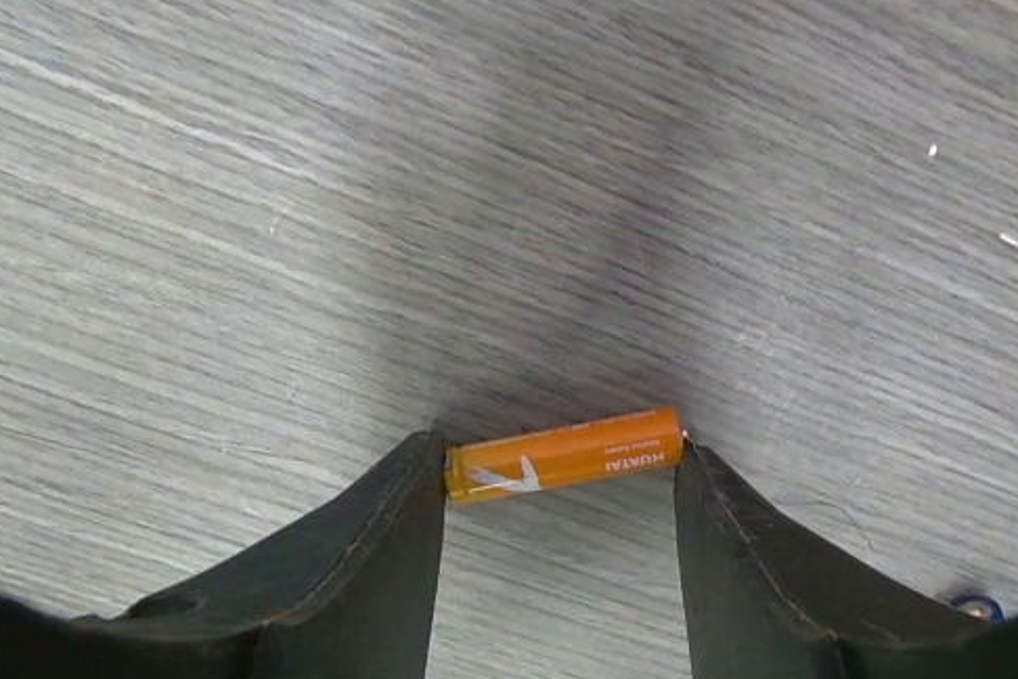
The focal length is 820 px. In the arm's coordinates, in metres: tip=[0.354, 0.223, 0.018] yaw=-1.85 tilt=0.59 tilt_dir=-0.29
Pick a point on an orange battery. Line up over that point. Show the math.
Orange battery: pixel (639, 441)
Spot straight below the gripper: (559, 454)
Gap right in the picture ≈ 0.014 m
Gap up in the picture ≈ 0.004 m
Picture right, in the arm's axes = (cos(yaw), sin(yaw)) = (cos(-1.85), sin(-1.85)) = (-0.276, -0.961)
Picture up, in the arm's axes = (-sin(yaw), cos(yaw)) = (0.961, -0.276)
Move = gap right × picture right + gap up × picture up = 0.014 × (-0.276, -0.961) + 0.004 × (0.961, -0.276) = (0.000, -0.015) m
New position = tip + move = (0.354, 0.223) + (0.000, -0.015) = (0.354, 0.208) m
Distance to move = √(0.000² + (-0.015)²) = 0.015 m
Lined up before moving (within 0.02 m)? 0.015 < 0.02, so yes
